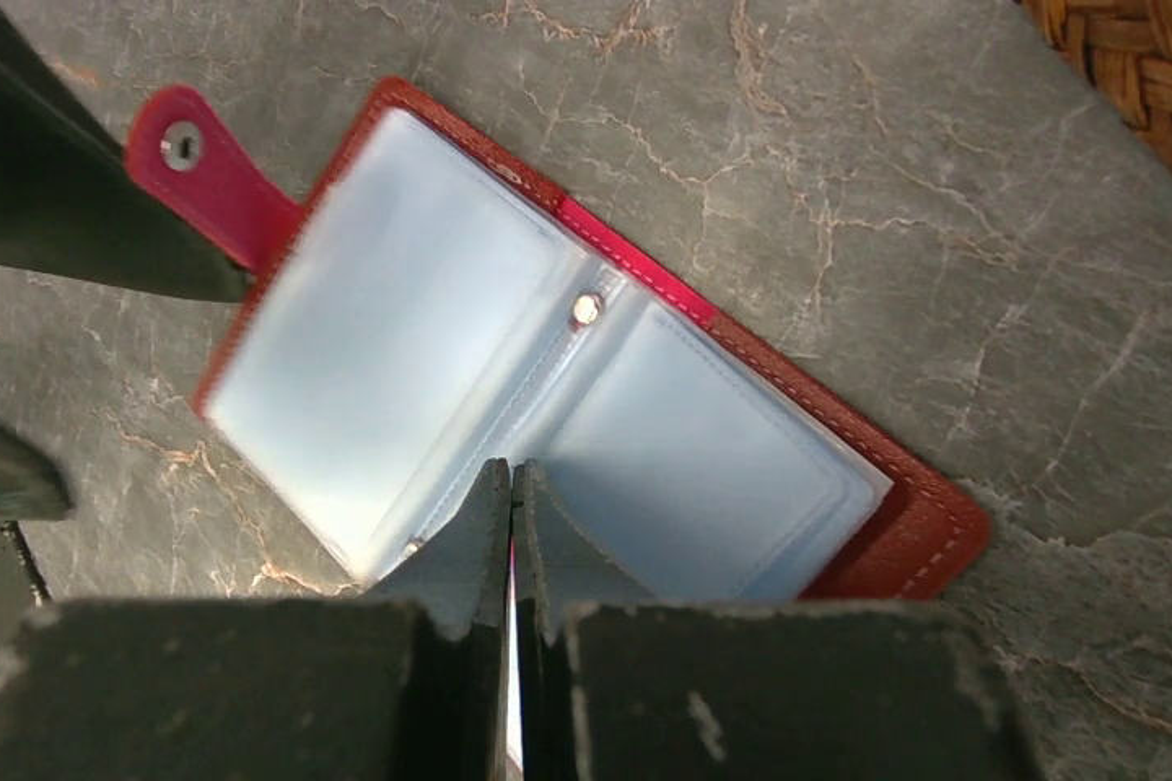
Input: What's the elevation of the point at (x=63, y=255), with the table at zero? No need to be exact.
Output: 5cm
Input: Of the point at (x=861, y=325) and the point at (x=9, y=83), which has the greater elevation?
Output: the point at (x=9, y=83)
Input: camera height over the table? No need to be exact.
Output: 13cm
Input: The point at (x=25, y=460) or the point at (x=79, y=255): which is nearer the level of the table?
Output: the point at (x=79, y=255)
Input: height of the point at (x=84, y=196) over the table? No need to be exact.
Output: 5cm
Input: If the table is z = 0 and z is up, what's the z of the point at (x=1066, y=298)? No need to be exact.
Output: 0cm
